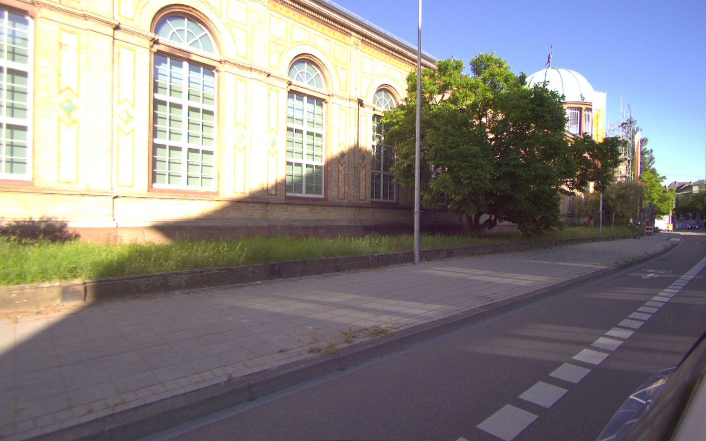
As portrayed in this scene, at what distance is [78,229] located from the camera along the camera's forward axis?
9831 mm

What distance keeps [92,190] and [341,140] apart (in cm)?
964

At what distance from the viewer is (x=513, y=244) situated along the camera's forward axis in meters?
15.1

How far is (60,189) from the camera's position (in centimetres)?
968

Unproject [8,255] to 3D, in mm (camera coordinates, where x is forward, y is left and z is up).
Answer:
(5603, 5215, -588)

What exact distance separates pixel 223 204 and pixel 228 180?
84cm

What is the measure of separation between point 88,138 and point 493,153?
1479 centimetres

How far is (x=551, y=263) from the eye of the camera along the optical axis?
1136 centimetres

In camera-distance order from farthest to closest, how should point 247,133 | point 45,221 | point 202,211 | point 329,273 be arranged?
point 247,133
point 202,211
point 45,221
point 329,273

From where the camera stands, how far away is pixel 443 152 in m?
12.8

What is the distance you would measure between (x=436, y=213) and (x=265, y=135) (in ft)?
38.1

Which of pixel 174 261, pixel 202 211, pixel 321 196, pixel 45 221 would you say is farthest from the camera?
pixel 321 196

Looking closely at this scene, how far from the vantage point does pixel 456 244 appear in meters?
12.8

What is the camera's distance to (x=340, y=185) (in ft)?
54.1

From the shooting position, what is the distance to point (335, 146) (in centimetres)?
1620

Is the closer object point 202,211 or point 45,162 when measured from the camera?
point 45,162

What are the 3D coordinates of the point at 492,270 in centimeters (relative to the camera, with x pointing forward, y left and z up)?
(952, -377, -137)

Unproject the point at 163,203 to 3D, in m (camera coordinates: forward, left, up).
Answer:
(11.46, 5.82, 0.41)

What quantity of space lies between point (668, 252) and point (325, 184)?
17.8 meters

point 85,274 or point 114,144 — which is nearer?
point 85,274

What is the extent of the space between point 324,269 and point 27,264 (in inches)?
204

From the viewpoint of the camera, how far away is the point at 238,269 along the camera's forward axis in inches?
276

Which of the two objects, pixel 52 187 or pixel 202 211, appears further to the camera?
pixel 202 211
